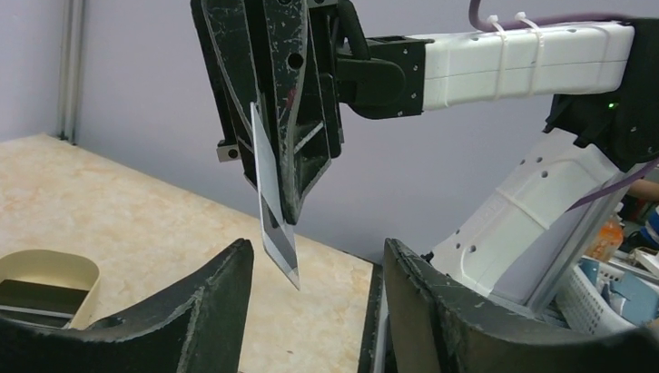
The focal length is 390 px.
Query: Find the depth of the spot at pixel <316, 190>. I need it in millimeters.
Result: 783 millimeters
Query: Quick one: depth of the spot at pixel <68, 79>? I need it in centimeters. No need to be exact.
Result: 78 centimeters
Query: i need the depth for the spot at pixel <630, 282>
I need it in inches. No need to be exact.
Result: 30 inches
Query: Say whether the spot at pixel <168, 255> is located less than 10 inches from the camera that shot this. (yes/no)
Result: no
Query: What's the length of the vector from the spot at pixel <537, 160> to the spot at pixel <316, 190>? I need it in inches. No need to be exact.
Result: 18 inches
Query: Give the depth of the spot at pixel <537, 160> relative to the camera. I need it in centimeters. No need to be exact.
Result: 41 centimeters
